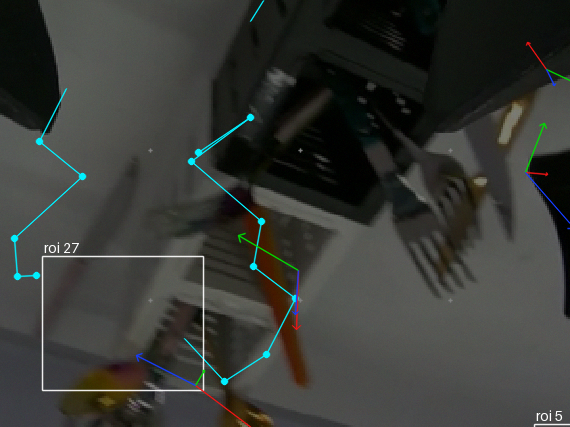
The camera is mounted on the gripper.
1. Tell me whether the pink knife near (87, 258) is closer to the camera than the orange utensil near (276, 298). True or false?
False
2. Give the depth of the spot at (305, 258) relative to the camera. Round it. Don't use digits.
Forty-two centimetres
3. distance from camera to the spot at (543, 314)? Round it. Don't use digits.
Sixty-five centimetres
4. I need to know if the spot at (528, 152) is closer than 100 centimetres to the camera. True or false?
True
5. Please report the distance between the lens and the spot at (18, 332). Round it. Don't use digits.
Sixty centimetres
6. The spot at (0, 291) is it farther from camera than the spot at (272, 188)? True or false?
True
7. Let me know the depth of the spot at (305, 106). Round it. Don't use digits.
Thirty-eight centimetres
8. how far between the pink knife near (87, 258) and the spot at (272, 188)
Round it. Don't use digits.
Twenty-five centimetres
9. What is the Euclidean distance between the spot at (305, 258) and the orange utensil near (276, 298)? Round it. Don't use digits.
Three centimetres
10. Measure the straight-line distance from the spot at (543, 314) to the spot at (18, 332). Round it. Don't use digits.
Fifty-two centimetres
